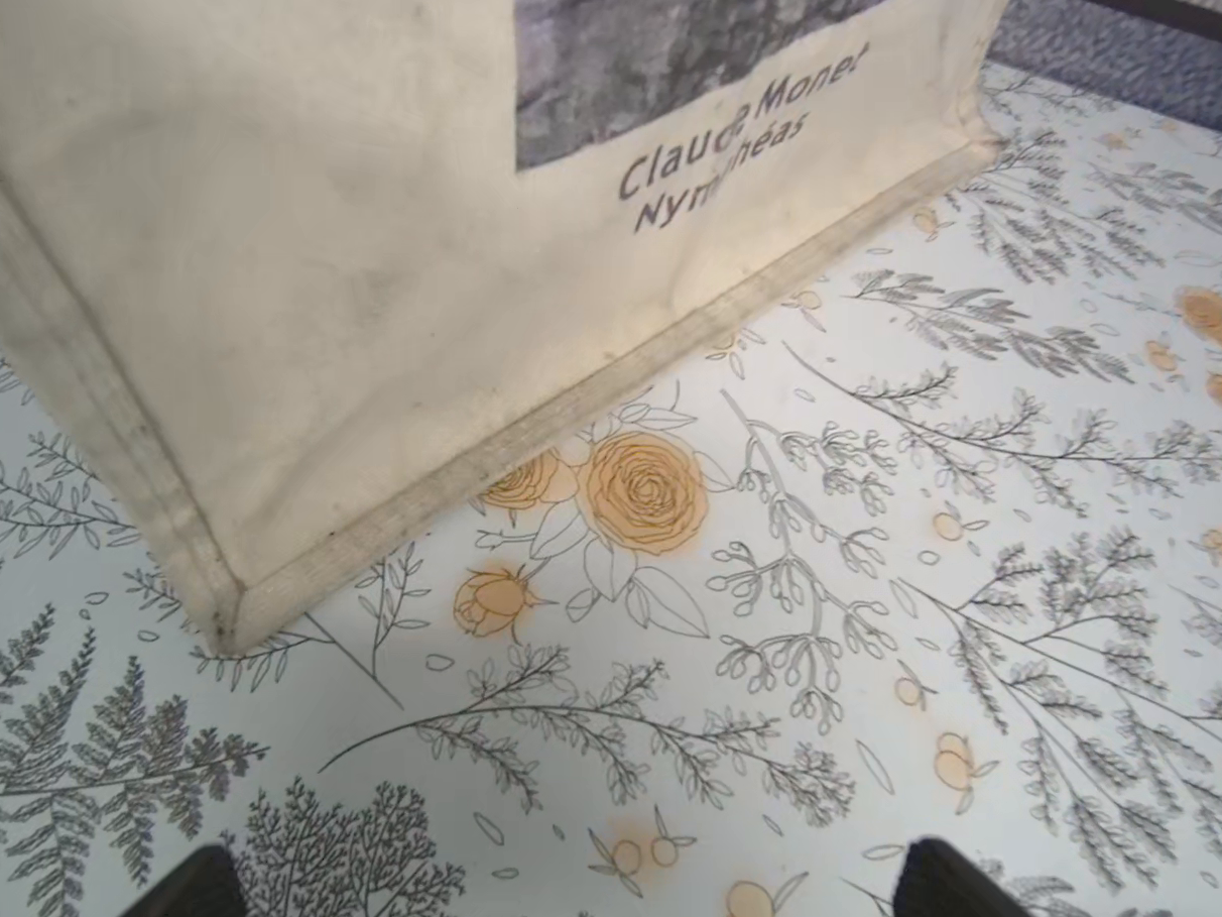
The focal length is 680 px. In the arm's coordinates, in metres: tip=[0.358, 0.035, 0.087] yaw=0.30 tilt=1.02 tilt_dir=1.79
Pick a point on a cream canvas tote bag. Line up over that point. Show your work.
Cream canvas tote bag: at (340, 173)
Spot straight below the gripper: (519, 891)
Gap right in the picture ≈ -0.043 m
Gap up in the picture ≈ 0.099 m
Picture right, in the arm's axes = (cos(yaw), sin(yaw)) = (cos(0.30), sin(0.30)) = (0.955, 0.296)
Picture up, in the arm's axes = (-sin(yaw), cos(yaw)) = (-0.296, 0.955)
Move = gap right × picture right + gap up × picture up = -0.043 × (0.955, 0.296) + 0.099 × (-0.296, 0.955) = (-0.070, 0.082) m
Goal = tip + move = (0.358, 0.035) + (-0.070, 0.082) = (0.288, 0.117) m
Length of the move = √((-0.070)² + 0.082²) = 0.108 m
Lined up to begin with (within 0.02 m)? 0.108 ≥ 0.02, so no
